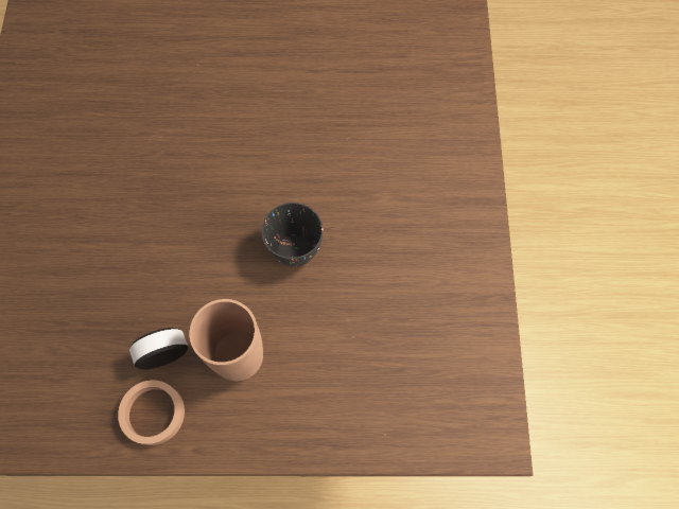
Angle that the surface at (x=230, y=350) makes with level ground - 0 deg
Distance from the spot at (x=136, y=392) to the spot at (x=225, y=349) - 0.152 m
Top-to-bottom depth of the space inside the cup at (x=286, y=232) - 0.088 m
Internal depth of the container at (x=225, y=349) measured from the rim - 0.156 m
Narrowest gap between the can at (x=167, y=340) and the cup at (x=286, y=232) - 0.185 m
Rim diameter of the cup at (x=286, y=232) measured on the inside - 0.094 m
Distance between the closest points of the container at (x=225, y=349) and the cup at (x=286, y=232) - 0.109 m
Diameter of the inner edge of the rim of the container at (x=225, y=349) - 0.087 m
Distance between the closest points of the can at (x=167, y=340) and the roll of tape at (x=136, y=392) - 0.018 m
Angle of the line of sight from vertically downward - 21 deg
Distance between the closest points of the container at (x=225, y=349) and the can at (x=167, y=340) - 0.029 m
